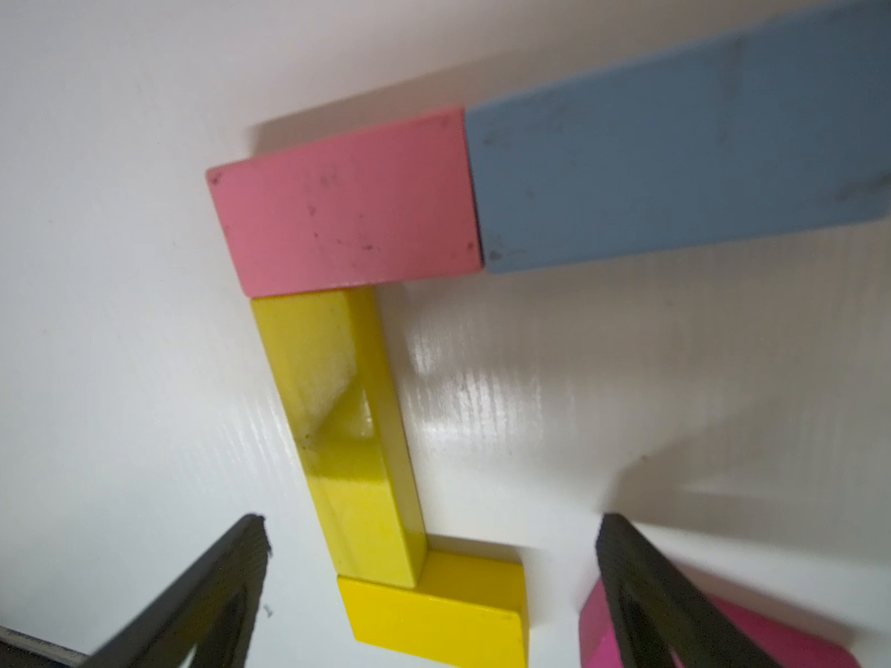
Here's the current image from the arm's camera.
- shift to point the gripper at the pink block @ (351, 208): left: 0.016m, up: 0.074m
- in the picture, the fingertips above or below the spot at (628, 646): above
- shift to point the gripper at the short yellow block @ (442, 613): right: 0.005m, down: 0.035m
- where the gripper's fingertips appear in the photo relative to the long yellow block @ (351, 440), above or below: below
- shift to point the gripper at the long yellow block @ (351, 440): left: 0.021m, up: 0.017m
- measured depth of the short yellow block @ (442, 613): 0.114m
